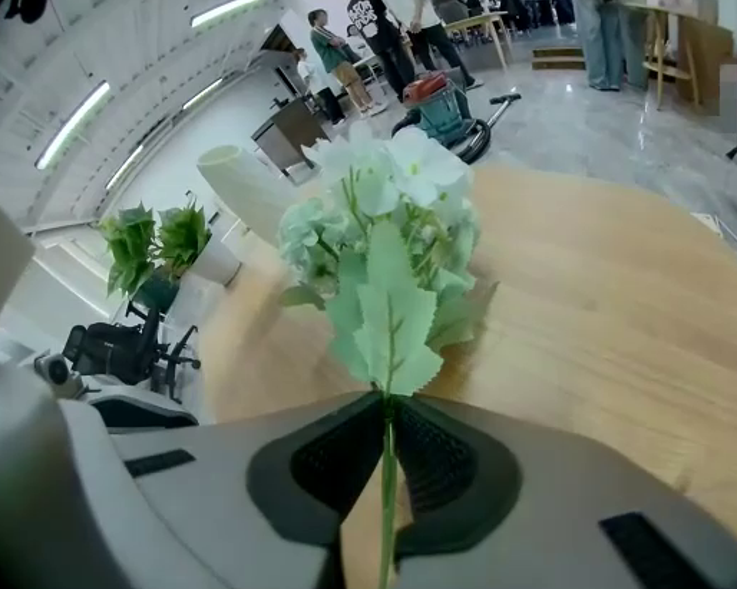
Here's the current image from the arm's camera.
How much distance separates the camera from pixel column 300, row 116?
2044 millimetres
What's the distance from my viewpoint to pixel column 511, row 126?
971 millimetres
Depth check: is pixel column 502, row 161 in front of pixel column 303, row 131 from the camera's point of view? True or false?
True
